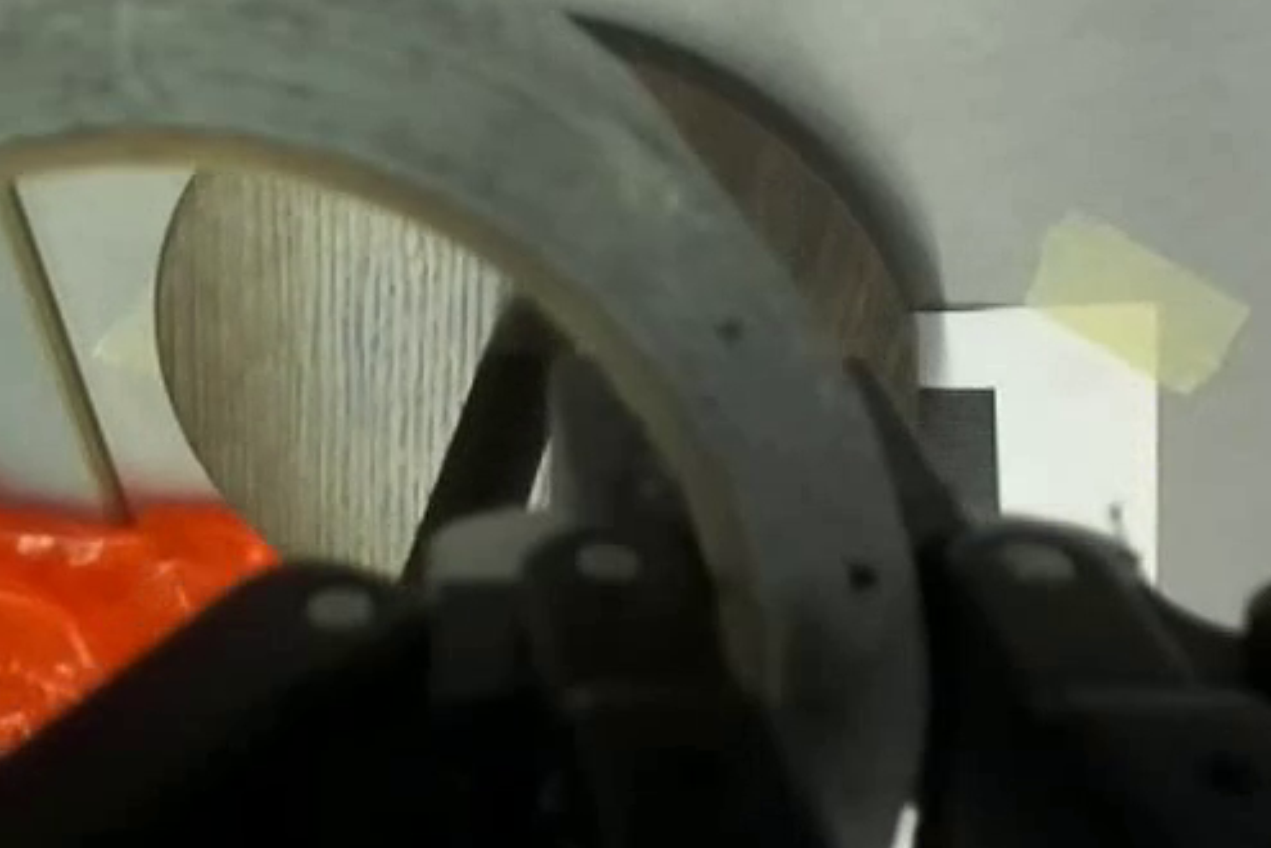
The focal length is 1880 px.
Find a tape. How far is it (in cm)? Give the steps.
Location: (1107, 291)
Endpoints: (1041, 247), (1226, 358)
Size in pixels = sqrt((1226 - 1041)**2 + (358 - 247)**2) = 216 px
Physical size ~ 4.5 cm
Distance = focal length * physical size / size in pixels = 1880 * 4.5 / 216 = 39.2 cm
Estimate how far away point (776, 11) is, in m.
0.367
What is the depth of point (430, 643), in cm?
12.0
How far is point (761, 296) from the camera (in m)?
0.126
